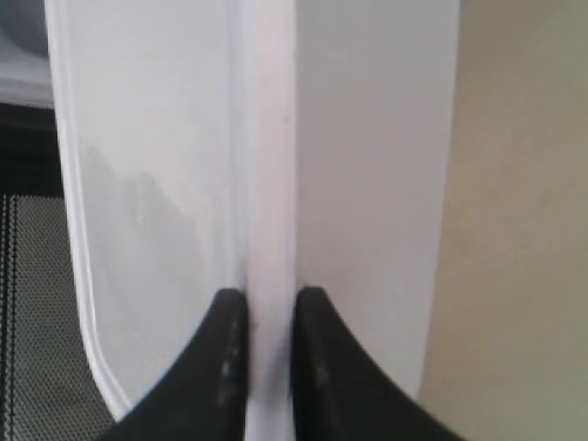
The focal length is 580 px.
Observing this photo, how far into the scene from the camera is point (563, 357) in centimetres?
25.0

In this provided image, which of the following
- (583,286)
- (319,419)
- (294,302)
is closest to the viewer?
(319,419)

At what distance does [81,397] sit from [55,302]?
0.053m

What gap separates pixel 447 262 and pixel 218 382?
242 millimetres

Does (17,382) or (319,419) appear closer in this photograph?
(319,419)

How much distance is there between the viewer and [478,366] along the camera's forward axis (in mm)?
290

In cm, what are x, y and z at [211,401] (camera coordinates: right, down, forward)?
(-1.1, 2.4, 7.8)

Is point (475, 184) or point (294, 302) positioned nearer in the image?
point (294, 302)

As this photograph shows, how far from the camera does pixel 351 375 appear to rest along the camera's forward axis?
86 millimetres

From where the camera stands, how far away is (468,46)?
29.5 centimetres

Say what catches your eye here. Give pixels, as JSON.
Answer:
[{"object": "container", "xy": [154, 130]}]

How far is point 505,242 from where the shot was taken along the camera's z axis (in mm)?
275

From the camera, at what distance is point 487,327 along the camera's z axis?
0.285 meters

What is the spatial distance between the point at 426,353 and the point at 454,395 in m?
0.026

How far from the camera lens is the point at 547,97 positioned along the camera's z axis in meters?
0.256

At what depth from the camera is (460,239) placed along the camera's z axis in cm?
29.9

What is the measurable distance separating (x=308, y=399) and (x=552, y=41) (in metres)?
0.221

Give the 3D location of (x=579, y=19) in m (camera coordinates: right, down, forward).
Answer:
(0.119, -0.084, 0.243)
